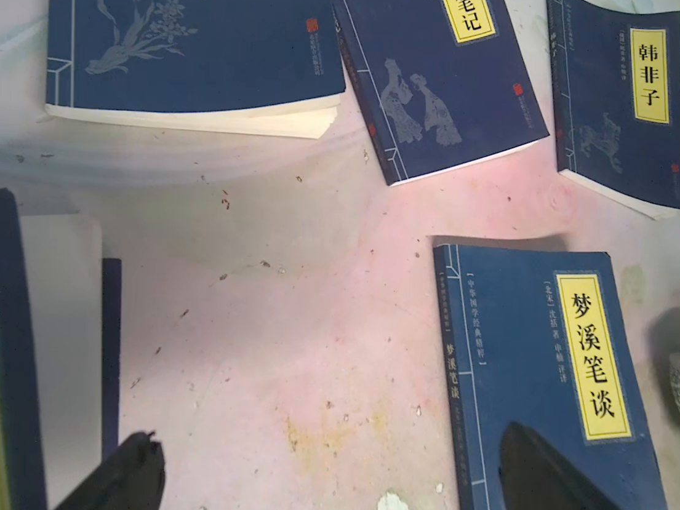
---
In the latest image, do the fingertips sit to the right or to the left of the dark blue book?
Left

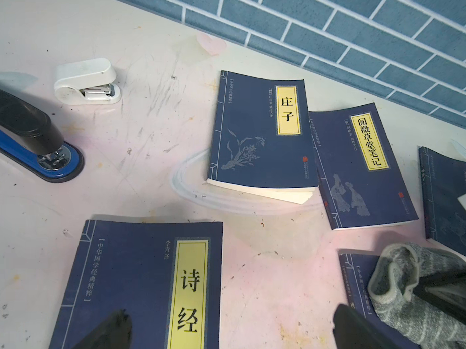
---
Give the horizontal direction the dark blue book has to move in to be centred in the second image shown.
Right

